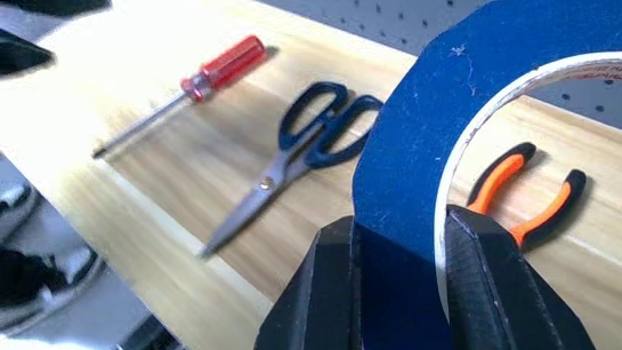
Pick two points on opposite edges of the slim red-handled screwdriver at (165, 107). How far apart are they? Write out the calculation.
Actual span ≈ 17.9 cm
Endpoints: (93, 155), (262, 44)
Apparent span = √((262 − 93)² + (155 − 44)²) = 202 px
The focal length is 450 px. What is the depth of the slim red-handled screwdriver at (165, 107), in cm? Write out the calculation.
Depth = focal length × actual span / apparent span = 450 × 17.9 / 202 = 39.9 cm
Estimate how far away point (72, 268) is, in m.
1.107
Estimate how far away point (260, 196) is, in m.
0.320
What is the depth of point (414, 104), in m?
0.102
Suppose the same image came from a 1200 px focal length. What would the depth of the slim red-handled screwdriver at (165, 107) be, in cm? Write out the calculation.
Depth = focal length × actual span / apparent span = 1200 × 17.9 / 202 = 106.3 cm
